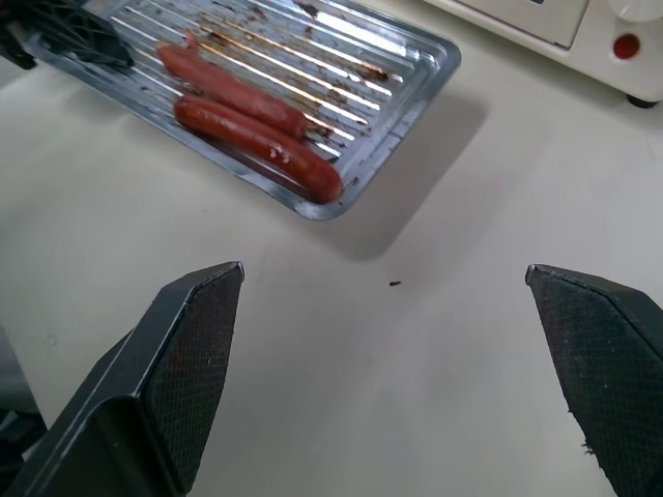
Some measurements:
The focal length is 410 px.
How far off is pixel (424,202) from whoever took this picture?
around 0.225 m
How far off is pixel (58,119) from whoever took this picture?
around 0.292 m
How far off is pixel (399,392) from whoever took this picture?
around 0.167 m
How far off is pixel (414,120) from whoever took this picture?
around 0.228 m
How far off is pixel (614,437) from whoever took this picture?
around 0.069 m
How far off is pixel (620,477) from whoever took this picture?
around 0.067 m
